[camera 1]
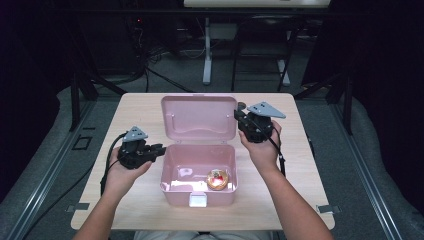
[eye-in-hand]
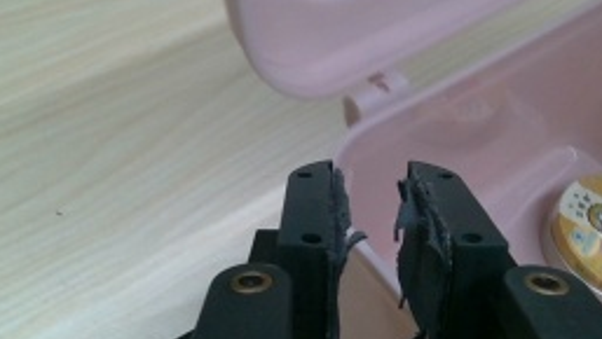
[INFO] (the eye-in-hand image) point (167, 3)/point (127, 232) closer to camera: Point (127, 232).
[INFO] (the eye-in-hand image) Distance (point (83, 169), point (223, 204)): 80 mm.
